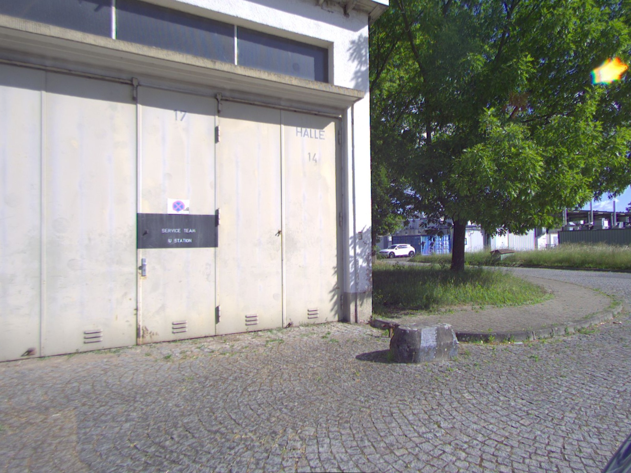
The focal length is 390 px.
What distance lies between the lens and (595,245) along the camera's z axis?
25.1 metres

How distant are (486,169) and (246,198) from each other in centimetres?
414

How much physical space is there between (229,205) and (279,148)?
124 cm

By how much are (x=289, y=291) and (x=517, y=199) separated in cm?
468

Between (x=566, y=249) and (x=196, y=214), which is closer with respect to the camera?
(x=196, y=214)

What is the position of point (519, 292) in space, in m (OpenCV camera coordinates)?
(5.14, 1.36, 9.65)

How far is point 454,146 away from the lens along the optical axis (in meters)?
9.05

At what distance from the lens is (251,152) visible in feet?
20.7

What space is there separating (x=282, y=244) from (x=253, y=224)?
586 mm

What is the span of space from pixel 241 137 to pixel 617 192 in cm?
1016

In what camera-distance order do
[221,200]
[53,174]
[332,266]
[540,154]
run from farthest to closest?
[540,154], [332,266], [221,200], [53,174]

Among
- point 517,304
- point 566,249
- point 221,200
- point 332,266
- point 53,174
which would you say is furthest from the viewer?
point 566,249

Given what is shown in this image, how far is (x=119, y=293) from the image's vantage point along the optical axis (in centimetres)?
549

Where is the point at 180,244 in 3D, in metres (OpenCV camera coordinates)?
(-1.97, 0.11, 5.85)

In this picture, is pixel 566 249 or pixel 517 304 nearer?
pixel 517 304

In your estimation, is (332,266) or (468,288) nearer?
(332,266)

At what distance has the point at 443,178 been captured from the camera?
826 cm

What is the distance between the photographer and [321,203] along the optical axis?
6.85 meters

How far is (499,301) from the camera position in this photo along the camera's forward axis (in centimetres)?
855

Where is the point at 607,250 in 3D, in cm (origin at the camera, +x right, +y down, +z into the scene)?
(1843, 87, 2382)

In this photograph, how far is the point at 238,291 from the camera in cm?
619

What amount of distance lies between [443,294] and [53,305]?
22.6 feet

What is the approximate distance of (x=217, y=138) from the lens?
20.0ft
